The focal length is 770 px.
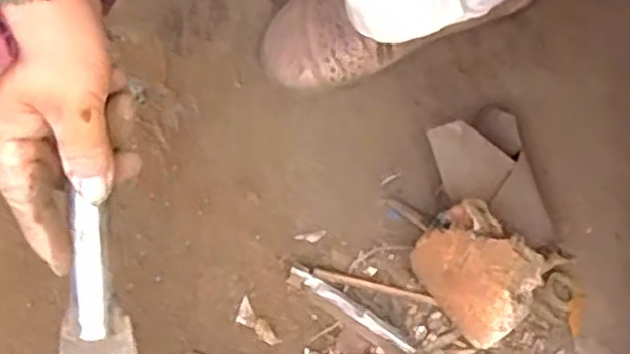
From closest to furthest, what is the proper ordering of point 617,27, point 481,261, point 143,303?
point 481,261
point 143,303
point 617,27

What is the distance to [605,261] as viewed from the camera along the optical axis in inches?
21.74

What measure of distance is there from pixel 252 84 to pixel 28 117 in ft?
0.894

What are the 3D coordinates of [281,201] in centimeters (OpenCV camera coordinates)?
(-2.4, 1.8, 56.1)

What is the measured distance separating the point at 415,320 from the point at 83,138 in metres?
0.263

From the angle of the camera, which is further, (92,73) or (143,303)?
(143,303)

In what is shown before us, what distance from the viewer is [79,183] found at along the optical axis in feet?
1.217

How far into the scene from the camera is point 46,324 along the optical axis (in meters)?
0.520

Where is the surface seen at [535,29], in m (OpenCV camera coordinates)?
(0.180, -0.120, 0.632)

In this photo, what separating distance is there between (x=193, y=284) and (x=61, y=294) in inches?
3.43

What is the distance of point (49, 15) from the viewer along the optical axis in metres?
0.339

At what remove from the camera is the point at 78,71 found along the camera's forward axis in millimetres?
348

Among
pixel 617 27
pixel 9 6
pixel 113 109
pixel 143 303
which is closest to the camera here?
pixel 9 6

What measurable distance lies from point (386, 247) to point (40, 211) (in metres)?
0.254

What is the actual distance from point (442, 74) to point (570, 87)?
11.2cm

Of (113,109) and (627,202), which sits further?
(627,202)

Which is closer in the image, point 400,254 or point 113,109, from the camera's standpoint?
point 113,109

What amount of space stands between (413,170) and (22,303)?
0.287 meters

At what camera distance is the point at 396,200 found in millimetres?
561

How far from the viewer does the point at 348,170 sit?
0.572m

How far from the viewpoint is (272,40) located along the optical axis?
1.944 feet

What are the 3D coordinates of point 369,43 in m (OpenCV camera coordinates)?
(0.040, -0.097, 0.570)

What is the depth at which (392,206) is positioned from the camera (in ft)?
1.829
